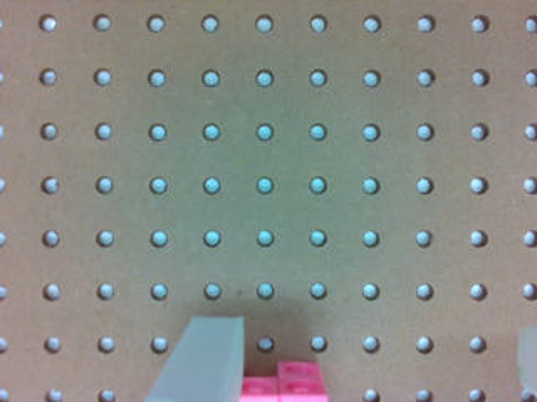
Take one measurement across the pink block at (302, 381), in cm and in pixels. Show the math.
Actual size ≈ 1.9 cm
Edge pixels: (279, 381), (323, 381)
Size in the image = 323 − 279 = 44 px
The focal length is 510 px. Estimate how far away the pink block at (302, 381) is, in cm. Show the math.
Depth = focal length × actual size / size in the image = 510 × 1.9 / 44 = 22.0 cm
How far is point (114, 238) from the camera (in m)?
0.244
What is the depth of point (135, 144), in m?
0.243
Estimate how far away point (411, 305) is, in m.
0.246
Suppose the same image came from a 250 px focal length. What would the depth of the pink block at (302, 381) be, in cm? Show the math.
Depth = focal length × actual size / size in the image = 250 × 1.9 / 44 = 10.8 cm
